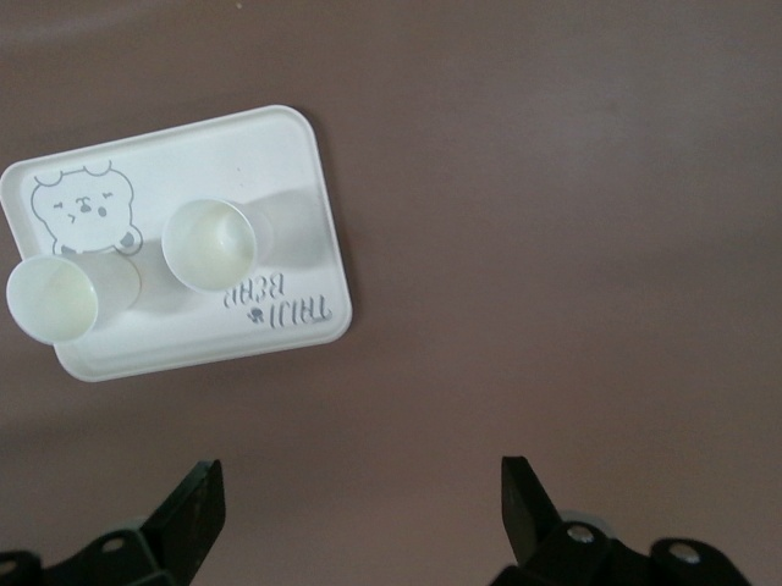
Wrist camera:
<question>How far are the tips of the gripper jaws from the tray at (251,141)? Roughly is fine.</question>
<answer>Looks like 35 cm.</answer>
